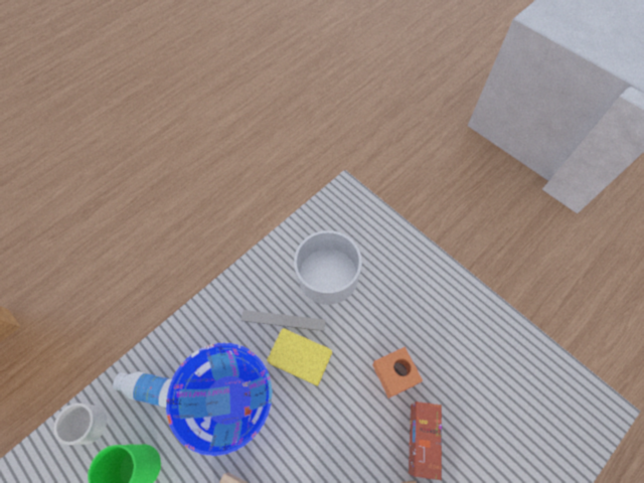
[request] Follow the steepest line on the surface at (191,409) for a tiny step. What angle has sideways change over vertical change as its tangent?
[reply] 37°.
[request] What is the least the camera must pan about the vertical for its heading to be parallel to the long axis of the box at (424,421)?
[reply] 10°.
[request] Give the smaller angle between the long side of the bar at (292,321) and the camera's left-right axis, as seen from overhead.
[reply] 7°.
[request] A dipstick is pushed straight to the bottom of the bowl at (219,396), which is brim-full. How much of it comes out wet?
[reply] 7.0 cm.
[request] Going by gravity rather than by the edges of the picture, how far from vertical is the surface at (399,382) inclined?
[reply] 90°.
